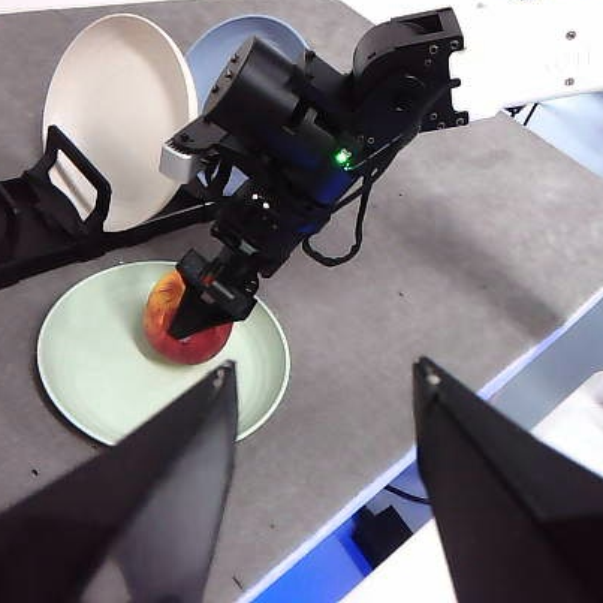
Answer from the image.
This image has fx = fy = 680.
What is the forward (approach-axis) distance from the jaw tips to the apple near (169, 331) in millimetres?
349
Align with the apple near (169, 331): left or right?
left
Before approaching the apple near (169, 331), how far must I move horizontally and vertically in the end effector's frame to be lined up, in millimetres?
120 to the left, then 172 down
